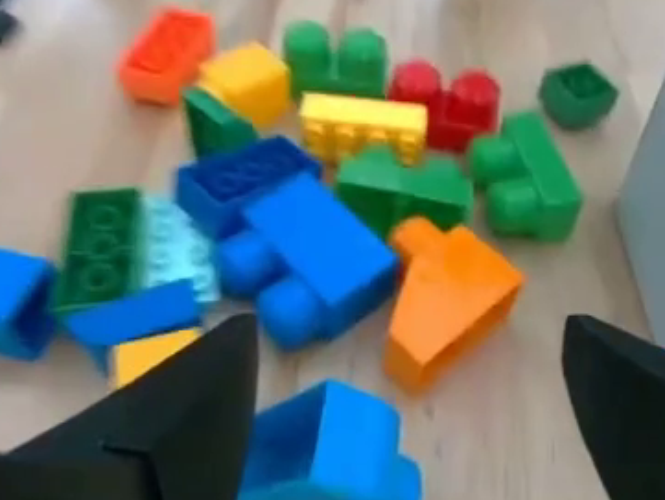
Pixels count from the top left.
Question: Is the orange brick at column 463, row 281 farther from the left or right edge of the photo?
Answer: Left

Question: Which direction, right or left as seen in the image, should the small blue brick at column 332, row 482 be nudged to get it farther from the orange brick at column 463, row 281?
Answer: Left

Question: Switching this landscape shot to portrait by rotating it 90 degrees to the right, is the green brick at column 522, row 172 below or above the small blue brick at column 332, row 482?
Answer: Below

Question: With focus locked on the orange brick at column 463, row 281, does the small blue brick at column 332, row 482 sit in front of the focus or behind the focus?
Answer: In front of the focus

